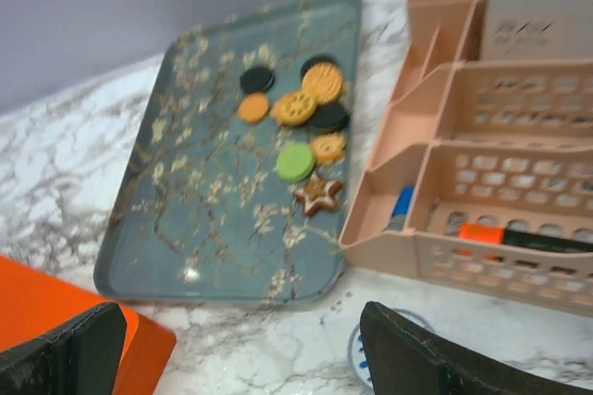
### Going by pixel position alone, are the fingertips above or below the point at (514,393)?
above

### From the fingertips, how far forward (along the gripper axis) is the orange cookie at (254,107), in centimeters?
40.7 centimeters

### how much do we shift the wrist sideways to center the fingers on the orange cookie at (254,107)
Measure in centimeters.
0.8 centimeters right

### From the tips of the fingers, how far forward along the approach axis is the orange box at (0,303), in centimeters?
19.1 centimeters

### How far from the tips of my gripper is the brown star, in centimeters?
30.5 centimeters

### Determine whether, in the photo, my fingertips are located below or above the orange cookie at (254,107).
below

